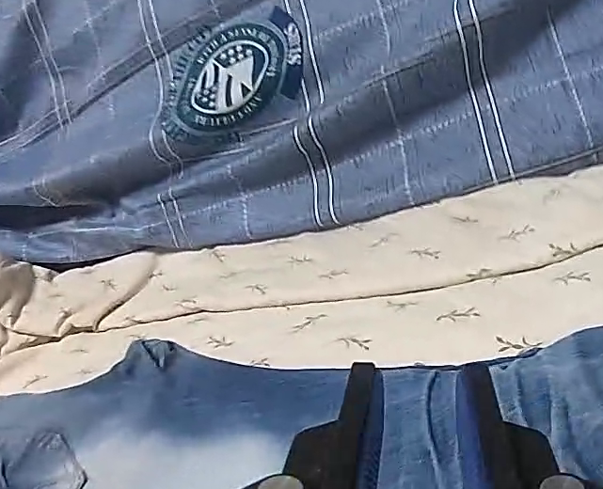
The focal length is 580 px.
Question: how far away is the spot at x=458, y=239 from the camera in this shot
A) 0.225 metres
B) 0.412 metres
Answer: B) 0.412 metres

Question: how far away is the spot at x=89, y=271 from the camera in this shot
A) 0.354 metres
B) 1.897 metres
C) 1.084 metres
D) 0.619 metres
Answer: D) 0.619 metres

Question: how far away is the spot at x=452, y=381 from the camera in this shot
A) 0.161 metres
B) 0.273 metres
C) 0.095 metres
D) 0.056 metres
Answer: B) 0.273 metres

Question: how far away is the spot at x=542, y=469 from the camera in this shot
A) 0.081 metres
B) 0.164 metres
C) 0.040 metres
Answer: A) 0.081 metres

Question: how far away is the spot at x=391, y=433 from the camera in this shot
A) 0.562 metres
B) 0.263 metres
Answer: B) 0.263 metres

